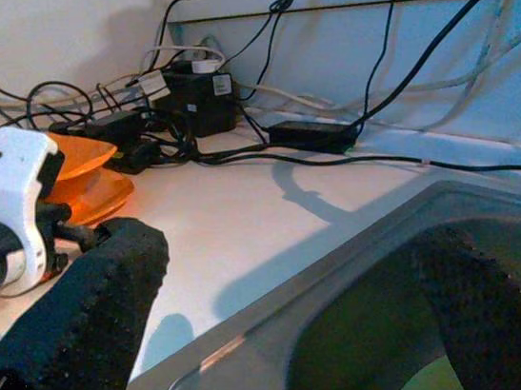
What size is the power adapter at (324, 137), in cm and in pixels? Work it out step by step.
Physical size ≈ 13.8 cm
Edge pixels: (268, 133), (356, 140)
Apparent size = √((356 − 268)² + (140 − 133)²) = 88 px
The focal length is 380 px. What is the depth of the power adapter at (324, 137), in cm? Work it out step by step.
Depth = focal length × physical size ÷ apparent size = 380 × 13.8 ÷ 88 = 59.6 cm
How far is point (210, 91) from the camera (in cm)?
66.0
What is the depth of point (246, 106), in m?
0.714
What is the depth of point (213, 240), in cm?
34.4
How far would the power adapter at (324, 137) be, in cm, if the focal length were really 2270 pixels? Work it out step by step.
Depth = focal length × physical size ÷ apparent size = 2270 × 13.8 ÷ 88 = 356.0 cm
